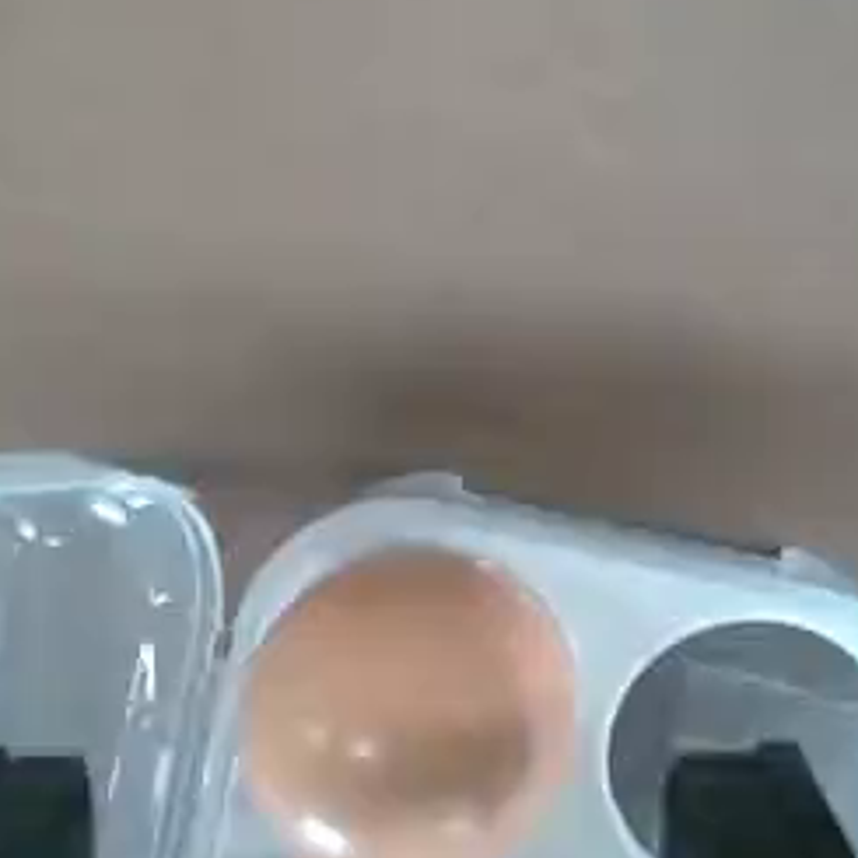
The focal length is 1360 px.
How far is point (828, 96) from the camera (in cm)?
21.0
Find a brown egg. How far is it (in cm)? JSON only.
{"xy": [411, 684], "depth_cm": 16.7}
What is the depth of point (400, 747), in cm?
16.4
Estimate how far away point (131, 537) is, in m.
0.183
